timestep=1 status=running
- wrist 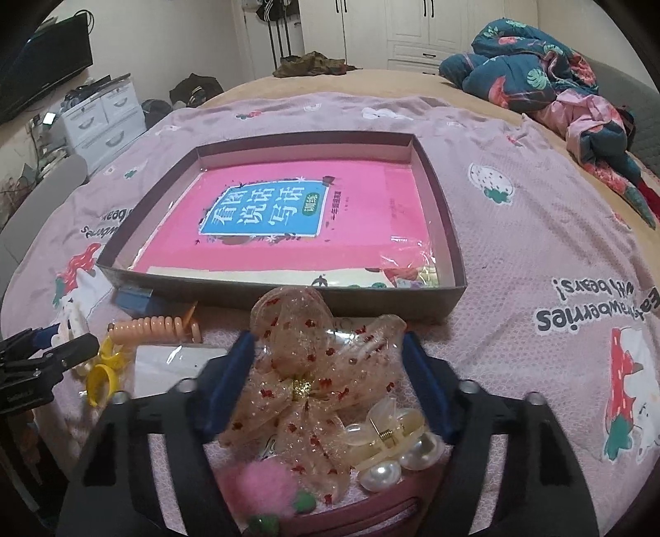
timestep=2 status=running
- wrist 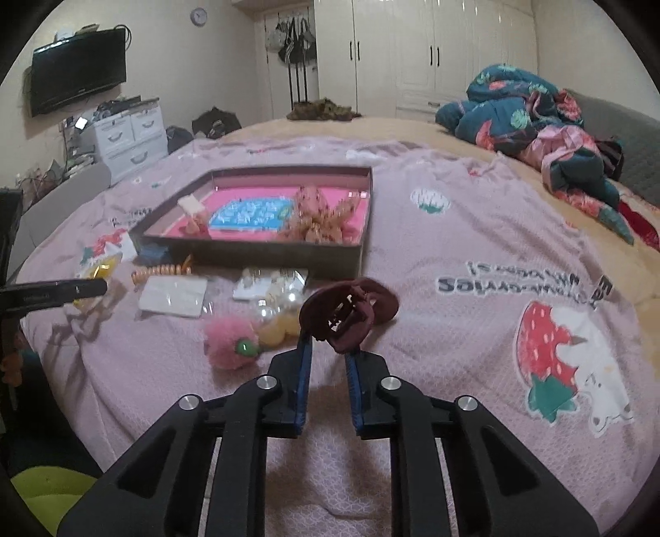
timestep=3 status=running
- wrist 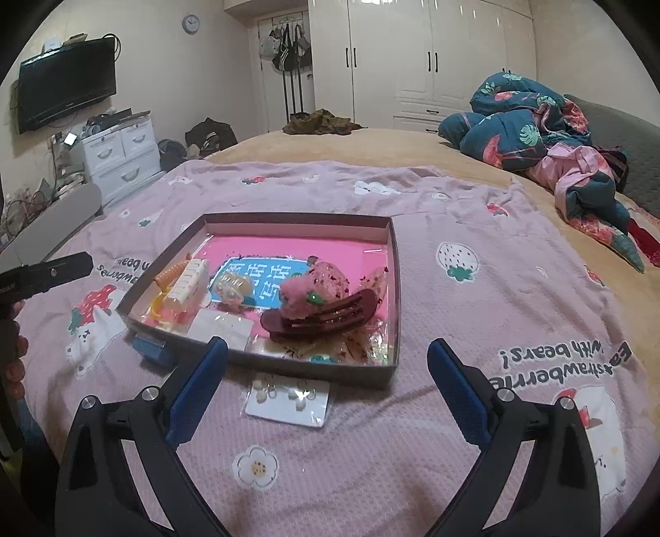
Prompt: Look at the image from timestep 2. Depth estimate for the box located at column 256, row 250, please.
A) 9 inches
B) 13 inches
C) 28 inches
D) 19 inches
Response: A

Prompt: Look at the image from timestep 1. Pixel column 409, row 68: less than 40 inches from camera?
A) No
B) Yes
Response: A

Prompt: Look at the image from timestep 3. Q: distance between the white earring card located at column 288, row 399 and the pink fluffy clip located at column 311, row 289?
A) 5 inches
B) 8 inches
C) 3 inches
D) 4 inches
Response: D

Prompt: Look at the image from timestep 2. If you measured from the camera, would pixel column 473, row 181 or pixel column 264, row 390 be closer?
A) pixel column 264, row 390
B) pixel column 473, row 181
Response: A

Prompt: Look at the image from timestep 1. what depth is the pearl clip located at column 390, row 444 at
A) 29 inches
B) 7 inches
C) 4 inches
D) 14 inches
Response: C

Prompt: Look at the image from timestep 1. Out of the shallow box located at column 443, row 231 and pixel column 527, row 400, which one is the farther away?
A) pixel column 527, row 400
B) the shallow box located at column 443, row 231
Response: B

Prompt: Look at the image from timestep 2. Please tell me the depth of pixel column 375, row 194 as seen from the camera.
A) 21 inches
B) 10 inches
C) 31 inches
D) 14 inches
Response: D

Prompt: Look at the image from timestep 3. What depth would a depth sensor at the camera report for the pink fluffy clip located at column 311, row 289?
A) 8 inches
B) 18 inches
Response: A

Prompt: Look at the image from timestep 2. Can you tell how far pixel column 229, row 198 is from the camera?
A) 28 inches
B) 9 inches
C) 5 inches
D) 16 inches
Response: D

